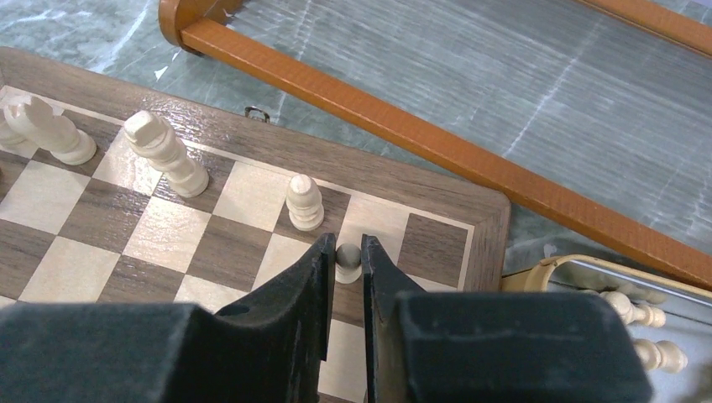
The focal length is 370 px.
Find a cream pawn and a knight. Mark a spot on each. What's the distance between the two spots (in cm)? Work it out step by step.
Cream pawn: at (348, 262), depth ≈ 15.8 cm
Knight: at (46, 130), depth ≈ 15.2 cm
Gap in the image plane ≈ 13.9 cm
Depth gap = 15.8 - 15.2 = 0.6 cm
Total distance = √(gap in the image plane² + depth gap²) = √(13.9² + 0.6²) = 13.9 cm
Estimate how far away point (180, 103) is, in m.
0.192
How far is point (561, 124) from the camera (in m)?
0.241
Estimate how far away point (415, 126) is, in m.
0.206
